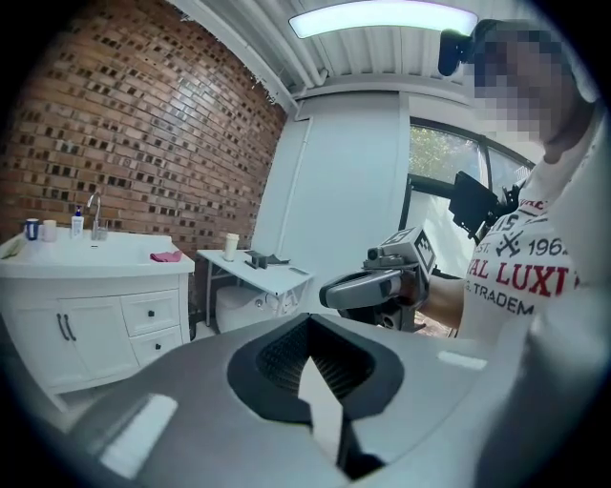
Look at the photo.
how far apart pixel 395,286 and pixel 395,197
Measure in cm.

125.9 cm

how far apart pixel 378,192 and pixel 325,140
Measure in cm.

87.2 cm

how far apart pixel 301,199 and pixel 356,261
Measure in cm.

83.8 cm

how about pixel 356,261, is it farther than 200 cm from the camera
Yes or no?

no

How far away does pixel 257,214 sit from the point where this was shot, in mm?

1707 mm

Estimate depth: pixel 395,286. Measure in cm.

16.5 cm

